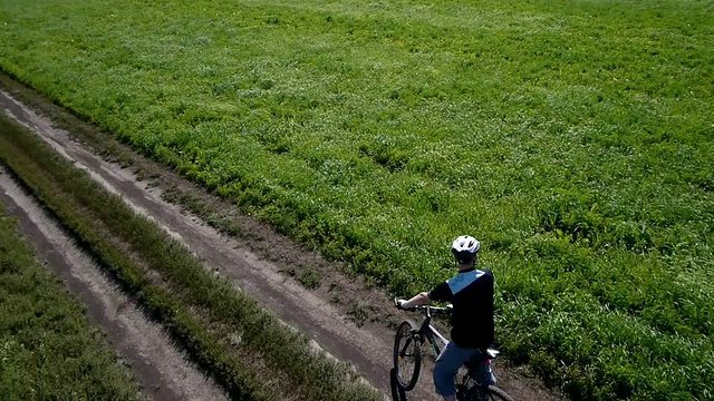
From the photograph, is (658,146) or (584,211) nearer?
(584,211)

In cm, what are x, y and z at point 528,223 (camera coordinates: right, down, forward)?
(395, 53, 1258)

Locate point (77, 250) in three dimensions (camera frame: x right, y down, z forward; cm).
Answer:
(-679, 121, 1327)

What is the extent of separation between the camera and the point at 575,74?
68.5ft

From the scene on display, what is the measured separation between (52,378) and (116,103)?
46.9 ft

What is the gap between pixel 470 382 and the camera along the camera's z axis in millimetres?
8008

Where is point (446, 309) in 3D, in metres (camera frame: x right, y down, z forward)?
(1.36, 1.64, 8.25)

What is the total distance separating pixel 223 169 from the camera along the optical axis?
16.0 meters

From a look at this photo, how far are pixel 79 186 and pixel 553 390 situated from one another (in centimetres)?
1354

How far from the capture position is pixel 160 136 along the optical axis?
18234 millimetres

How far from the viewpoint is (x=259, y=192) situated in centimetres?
1479

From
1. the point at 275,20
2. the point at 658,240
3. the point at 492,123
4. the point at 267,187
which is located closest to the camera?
the point at 658,240

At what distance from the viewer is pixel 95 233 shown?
44.6 feet

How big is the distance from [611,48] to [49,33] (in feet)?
98.9

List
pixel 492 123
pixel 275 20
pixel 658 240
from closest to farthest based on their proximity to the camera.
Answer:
pixel 658 240 → pixel 492 123 → pixel 275 20

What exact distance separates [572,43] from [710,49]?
5119 millimetres

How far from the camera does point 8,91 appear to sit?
80.0 ft

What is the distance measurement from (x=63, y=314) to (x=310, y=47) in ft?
60.8

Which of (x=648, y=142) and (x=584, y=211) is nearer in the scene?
(x=584, y=211)

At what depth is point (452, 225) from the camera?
12.8m

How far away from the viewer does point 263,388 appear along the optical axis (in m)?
9.12

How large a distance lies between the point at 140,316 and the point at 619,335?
9.08m

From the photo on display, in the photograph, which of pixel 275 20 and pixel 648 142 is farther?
pixel 275 20
